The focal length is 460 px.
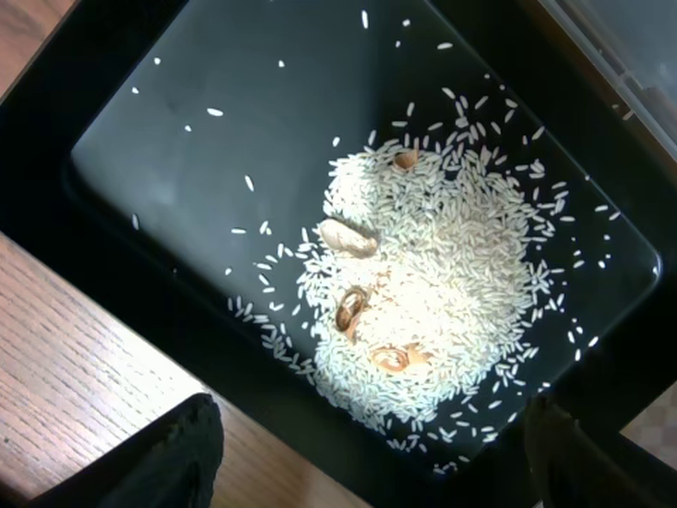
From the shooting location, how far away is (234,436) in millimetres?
243

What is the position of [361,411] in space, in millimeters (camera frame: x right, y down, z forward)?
(12, 81, 235)

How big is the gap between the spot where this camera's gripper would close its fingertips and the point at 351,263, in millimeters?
123

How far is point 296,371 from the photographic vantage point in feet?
0.75

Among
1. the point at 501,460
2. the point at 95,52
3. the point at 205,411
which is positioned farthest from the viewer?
the point at 501,460

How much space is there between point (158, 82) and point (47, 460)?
20.1 cm

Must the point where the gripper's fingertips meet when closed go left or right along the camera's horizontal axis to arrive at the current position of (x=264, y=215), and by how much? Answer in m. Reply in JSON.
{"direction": "left", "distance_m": 0.039}

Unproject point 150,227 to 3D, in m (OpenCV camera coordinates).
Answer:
(-0.085, -0.012, 0.213)

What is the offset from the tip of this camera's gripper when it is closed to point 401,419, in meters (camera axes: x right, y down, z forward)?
(0.027, 0.052, 0.142)

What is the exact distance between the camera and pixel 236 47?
194 mm

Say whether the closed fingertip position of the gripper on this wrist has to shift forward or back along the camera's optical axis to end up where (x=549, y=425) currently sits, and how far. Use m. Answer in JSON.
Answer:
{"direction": "back", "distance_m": 0.020}

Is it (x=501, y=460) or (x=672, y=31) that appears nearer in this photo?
(x=672, y=31)

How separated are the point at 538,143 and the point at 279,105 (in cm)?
11.7

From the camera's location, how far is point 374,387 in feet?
0.76

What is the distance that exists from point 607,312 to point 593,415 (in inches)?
2.02

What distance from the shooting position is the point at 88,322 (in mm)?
228

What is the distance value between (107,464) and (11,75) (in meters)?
0.20

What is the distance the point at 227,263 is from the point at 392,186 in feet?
0.28

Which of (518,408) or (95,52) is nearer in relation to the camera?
(95,52)

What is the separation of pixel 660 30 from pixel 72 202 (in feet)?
0.86

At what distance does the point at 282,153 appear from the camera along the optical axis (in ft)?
0.67

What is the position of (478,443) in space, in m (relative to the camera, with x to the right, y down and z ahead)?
(0.076, 0.102, 0.240)

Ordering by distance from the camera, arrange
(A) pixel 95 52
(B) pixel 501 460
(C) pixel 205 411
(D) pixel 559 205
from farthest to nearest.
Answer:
(B) pixel 501 460, (D) pixel 559 205, (A) pixel 95 52, (C) pixel 205 411

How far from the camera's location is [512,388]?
0.763 ft

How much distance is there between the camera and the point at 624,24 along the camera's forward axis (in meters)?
0.18

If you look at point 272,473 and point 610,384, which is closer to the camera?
point 610,384

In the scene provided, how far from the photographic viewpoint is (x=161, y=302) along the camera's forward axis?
206 millimetres
